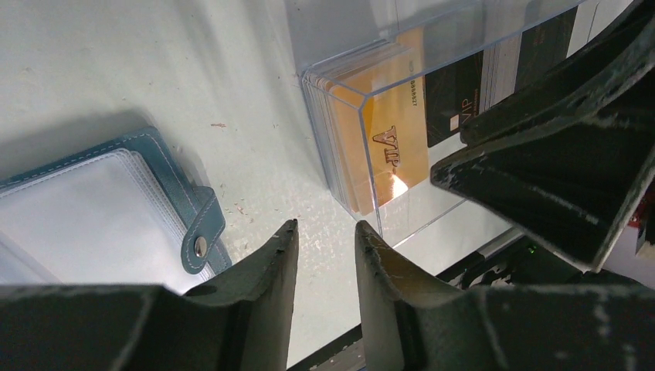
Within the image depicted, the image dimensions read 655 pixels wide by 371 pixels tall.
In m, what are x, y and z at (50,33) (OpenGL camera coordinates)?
(-0.105, 0.057, -0.124)

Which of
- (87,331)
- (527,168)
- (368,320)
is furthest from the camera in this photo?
(527,168)

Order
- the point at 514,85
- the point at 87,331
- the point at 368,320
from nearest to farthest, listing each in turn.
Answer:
the point at 87,331
the point at 368,320
the point at 514,85

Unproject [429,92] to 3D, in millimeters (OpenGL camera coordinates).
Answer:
(68, 63, -224)

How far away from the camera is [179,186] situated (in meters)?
0.169

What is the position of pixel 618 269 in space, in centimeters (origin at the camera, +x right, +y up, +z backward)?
(30.0, -8.7, -34.3)

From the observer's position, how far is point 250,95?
0.565ft

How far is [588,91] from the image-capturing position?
10.5cm

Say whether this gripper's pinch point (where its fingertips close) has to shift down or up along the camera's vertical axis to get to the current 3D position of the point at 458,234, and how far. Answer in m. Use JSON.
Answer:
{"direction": "down", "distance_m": 0.032}

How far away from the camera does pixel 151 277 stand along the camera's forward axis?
0.178 m

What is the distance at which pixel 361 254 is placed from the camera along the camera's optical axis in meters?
0.113

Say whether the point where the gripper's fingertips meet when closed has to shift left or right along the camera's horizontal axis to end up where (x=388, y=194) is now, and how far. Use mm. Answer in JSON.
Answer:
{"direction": "right", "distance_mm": 38}

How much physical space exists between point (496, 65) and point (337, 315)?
24.3 centimetres

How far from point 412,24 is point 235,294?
191 millimetres

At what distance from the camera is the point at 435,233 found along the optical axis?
0.323 meters

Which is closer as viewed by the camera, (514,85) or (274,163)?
(274,163)

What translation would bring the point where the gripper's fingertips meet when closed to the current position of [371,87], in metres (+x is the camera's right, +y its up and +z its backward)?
(0.023, 0.068, -0.016)

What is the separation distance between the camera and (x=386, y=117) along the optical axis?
0.181 metres

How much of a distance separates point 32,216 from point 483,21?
0.273 m

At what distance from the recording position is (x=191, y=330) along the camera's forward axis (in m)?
0.042

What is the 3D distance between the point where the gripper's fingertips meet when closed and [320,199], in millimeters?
81

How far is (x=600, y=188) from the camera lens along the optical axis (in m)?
0.120

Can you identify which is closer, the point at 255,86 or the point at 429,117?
the point at 255,86

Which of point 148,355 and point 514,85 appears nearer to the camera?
point 148,355

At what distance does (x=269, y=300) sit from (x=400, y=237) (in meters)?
0.236

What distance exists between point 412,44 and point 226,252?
172mm

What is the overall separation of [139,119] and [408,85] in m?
0.135
